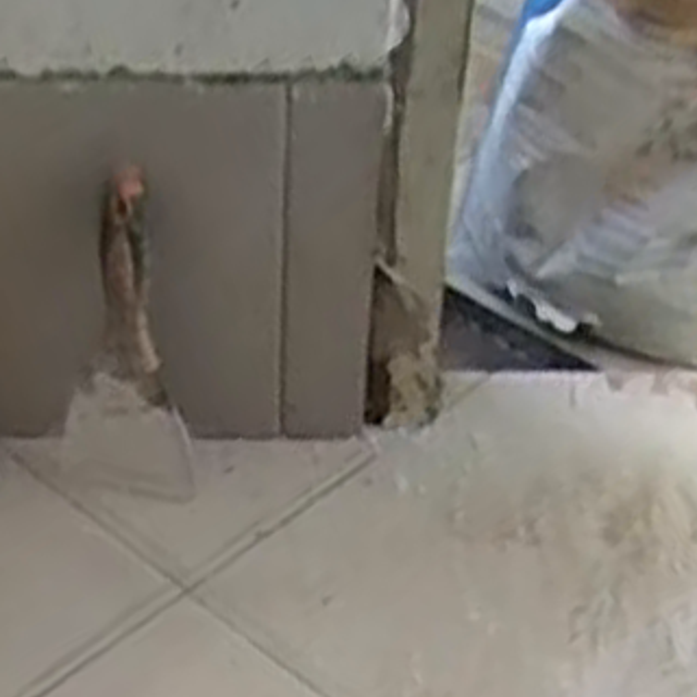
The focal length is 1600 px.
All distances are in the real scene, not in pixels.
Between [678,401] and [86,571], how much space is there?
18.88 inches

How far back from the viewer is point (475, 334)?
140.3 centimetres

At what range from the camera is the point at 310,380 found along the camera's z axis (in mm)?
1124

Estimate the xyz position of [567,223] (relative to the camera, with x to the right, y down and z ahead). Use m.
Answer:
(0.175, -0.099, 1.289)

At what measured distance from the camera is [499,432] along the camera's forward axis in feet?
3.860

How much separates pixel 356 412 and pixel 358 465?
0.132 feet

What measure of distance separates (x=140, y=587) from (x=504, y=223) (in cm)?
47.2

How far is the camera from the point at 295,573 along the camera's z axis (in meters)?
1.028

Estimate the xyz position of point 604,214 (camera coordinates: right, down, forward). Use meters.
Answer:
(0.202, -0.105, 1.275)

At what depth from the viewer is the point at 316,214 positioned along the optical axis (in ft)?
3.403

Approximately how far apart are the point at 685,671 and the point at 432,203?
34.4cm

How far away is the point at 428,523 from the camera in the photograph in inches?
42.46

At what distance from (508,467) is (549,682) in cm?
20.5

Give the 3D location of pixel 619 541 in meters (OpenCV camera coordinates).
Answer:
(0.185, 0.131, 1.082)

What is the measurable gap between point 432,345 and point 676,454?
0.202 metres

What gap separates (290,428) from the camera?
114.5 centimetres

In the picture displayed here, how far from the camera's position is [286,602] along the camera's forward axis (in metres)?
1.005

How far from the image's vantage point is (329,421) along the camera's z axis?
3.779 ft
